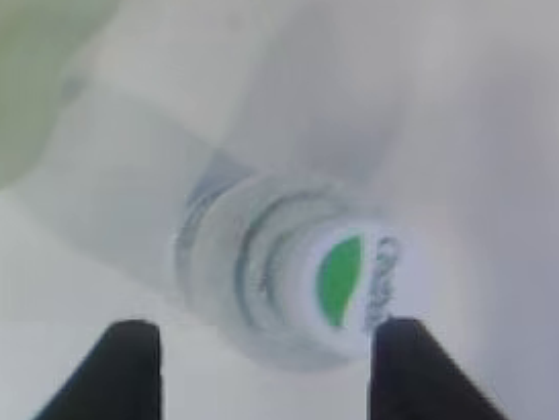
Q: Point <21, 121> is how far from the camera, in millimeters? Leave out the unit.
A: 338
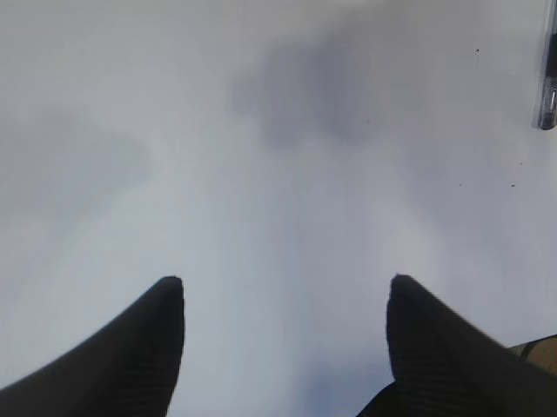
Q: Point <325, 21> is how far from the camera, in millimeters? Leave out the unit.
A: 283
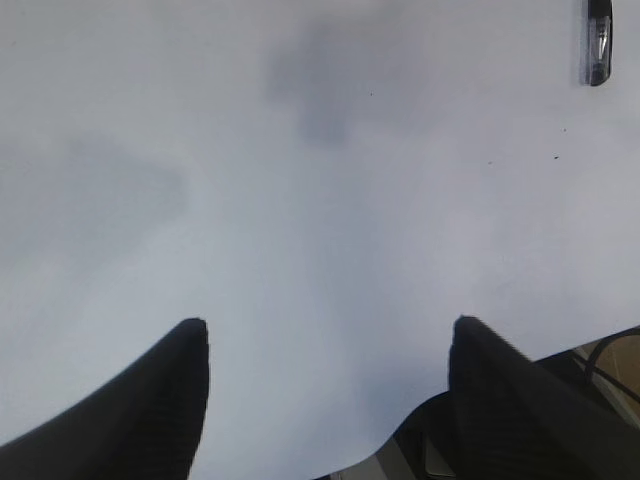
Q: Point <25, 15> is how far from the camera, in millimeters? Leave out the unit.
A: 249
